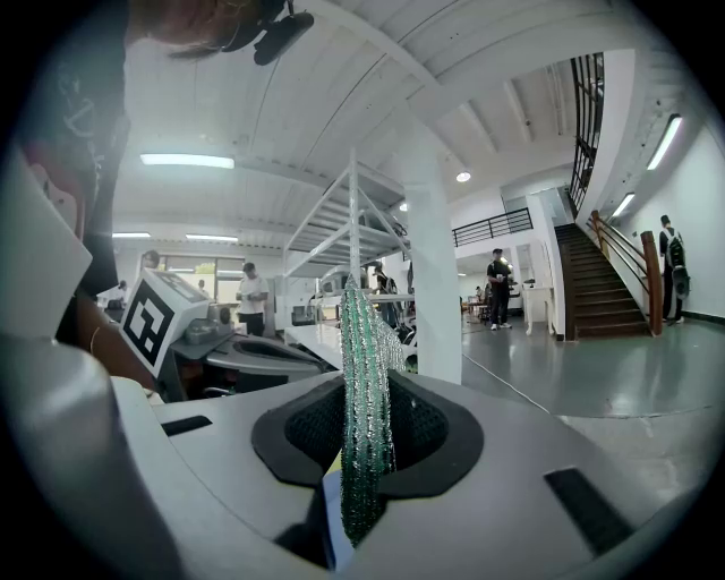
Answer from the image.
What's the distance to point x=418, y=246 from the camera position? [m] A rough figure will do. Answer: Roughly 1.1 m.
What's the distance to point x=504, y=214 from the camera position? [m] A rough figure will do. Answer: Roughly 4.9 m.
What's the distance to point x=487, y=228 from the camera position? [m] A rough figure will do. Answer: Roughly 5.4 m.
What's the distance to point x=308, y=170 from the camera position? [m] A rough figure will do. Answer: Roughly 2.2 m.
